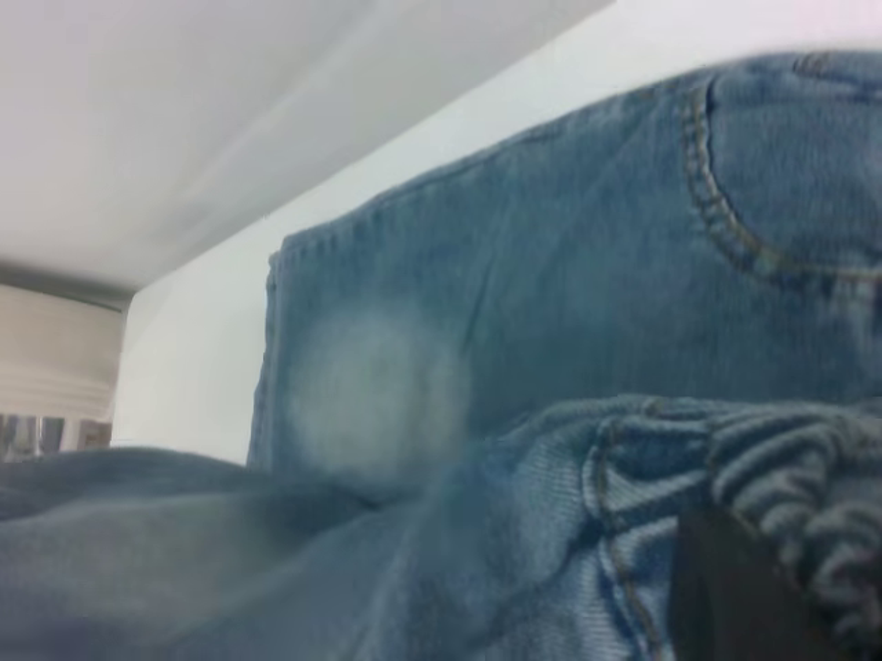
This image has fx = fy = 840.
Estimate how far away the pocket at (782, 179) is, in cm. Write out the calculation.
Actual span ≈ 6.9 cm
Edges: (782, 68), (782, 287)
Apparent span = 287 - 68 = 219 px
Distance = focal length × actual span / apparent span = 840 × 6.9 / 219 = 26.5 cm
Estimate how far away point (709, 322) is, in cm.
27.5
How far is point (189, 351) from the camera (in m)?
0.767
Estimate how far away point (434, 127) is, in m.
0.504
